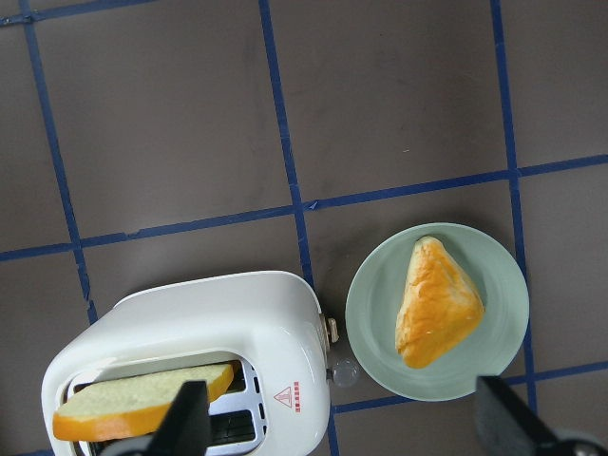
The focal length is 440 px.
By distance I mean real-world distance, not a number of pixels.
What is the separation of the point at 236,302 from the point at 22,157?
0.292 metres

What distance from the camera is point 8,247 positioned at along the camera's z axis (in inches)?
18.84

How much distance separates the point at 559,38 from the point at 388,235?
275 mm

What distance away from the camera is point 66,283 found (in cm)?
48.6

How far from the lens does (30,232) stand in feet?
1.564

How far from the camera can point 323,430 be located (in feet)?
1.141

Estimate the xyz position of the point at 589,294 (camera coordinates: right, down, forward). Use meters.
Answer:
(0.321, 0.079, 0.502)

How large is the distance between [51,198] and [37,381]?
8.43 inches

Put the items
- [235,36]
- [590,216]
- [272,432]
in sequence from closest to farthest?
[272,432], [235,36], [590,216]

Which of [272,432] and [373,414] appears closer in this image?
[272,432]

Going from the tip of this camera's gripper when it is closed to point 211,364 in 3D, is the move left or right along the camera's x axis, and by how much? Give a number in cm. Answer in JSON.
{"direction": "left", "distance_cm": 8.7}

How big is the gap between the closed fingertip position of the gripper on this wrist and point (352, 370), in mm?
208

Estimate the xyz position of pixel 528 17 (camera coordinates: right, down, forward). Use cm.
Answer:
(23.0, -21.8, 45.8)

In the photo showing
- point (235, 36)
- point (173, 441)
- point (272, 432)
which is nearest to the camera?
point (173, 441)

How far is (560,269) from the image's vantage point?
49.7cm

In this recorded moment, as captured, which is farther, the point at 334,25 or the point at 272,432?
the point at 334,25

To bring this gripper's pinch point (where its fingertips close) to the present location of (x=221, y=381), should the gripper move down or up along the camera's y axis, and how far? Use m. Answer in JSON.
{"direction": "down", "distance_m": 0.051}

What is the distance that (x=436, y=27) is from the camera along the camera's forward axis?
457mm

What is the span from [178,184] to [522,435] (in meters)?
0.422

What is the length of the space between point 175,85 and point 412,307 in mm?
339

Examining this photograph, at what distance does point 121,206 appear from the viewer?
47.5 centimetres

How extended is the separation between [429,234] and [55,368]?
36.9cm

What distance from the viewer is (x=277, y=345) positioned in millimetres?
333

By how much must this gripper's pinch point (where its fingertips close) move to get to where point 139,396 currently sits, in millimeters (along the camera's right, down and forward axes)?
(-121, 51, 123)

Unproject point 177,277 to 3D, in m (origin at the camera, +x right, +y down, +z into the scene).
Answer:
(-0.147, 0.059, 0.488)

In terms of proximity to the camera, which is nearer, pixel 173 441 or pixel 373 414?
pixel 173 441

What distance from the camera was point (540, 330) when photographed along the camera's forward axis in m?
0.507
